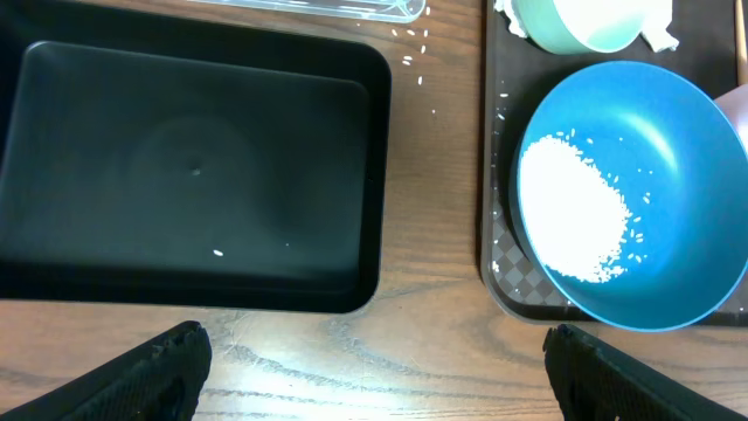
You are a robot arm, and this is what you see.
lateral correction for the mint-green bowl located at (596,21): right
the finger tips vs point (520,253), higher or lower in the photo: lower
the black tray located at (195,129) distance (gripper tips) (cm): 24.0
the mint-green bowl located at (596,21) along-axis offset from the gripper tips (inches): 11.7
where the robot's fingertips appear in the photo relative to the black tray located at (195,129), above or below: below
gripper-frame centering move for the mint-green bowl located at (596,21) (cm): right 19.1 and up 7.7
